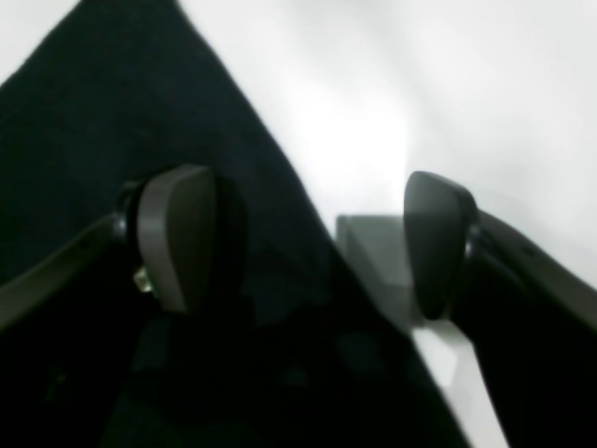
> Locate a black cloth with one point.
(94,155)
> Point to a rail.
I can't see the rail here.
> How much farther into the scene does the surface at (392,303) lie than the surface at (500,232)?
The surface at (392,303) is farther by 5.3 cm.
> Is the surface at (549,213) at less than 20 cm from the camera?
yes
